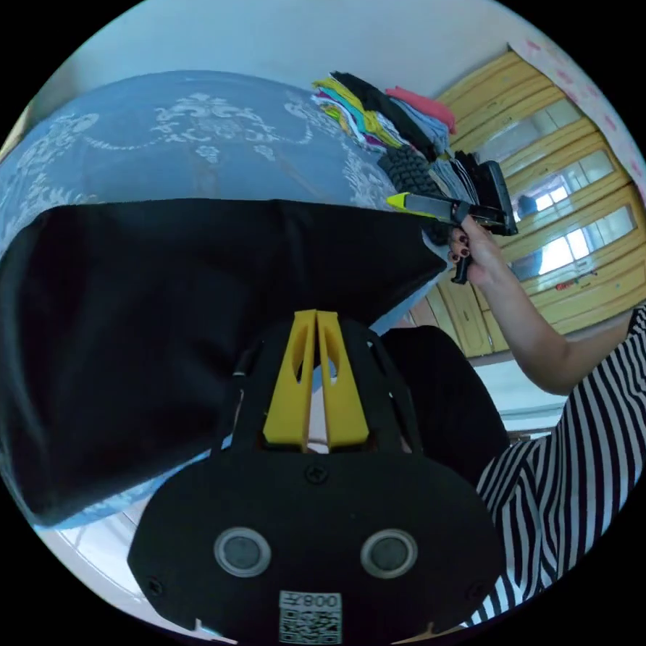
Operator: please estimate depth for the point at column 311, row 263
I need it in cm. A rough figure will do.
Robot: 36 cm
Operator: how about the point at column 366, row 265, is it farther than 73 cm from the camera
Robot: No
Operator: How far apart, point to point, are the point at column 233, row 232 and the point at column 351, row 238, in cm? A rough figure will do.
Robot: 26 cm
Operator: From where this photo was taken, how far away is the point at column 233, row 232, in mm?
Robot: 289 mm
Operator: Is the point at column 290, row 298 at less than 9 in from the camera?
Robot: No
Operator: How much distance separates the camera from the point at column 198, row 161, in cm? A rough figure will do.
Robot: 29 cm
